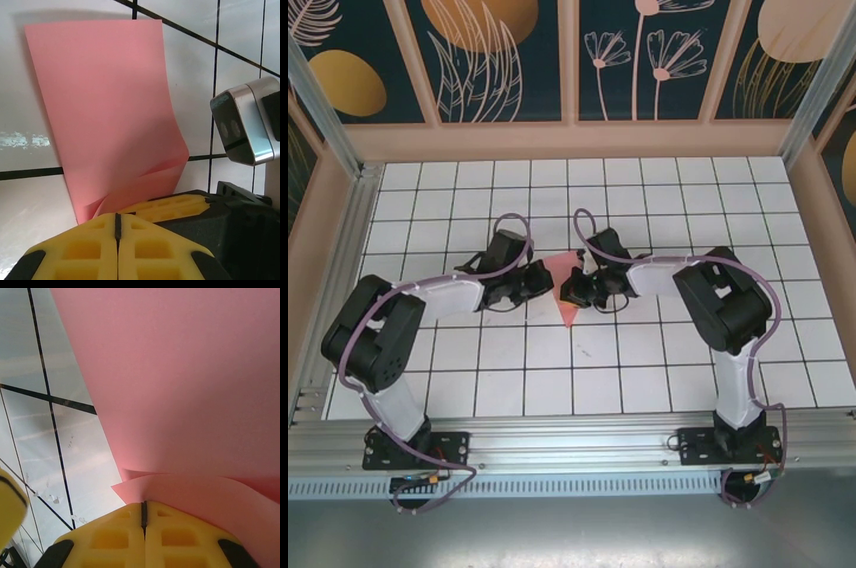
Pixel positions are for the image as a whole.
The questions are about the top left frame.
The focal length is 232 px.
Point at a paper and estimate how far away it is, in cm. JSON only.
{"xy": [110, 105], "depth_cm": 13.7}
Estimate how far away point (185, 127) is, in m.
0.184
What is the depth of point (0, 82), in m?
0.100
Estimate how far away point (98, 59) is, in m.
0.130
